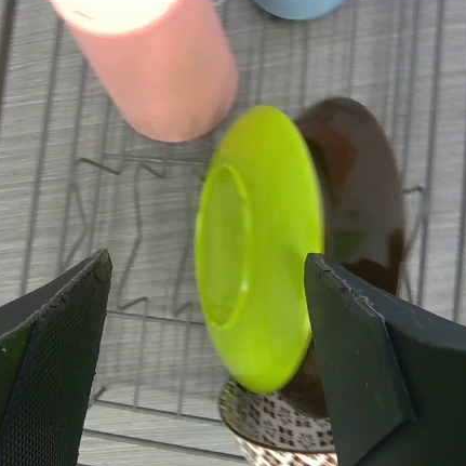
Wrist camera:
What forward advance puts the fingertips level with the pink cup at pixel (137, 10)? No need to be exact. Tell me briefly.
84 mm.

Measure how far the bowl at pixel (277, 436) is from the gripper's fingertips. No need to be exact. Tell me briefly.
Roughly 94 mm.

How far sideways must you move the gripper to be aligned with the pink cup at pixel (137, 10)? No need to be exact. Tell me briefly.
For the pink cup at pixel (137, 10): 29 mm to the left.

Does the hand's line of travel pass the yellow-green plate at pixel (260, 220) at a distance of 10 mm or less? Answer yes or no.
no

Looking down the gripper's axis, how far ahead of the tips is the yellow-green plate at pixel (260, 220)? No need to be exact. Tell me briefly.
Still 32 mm.

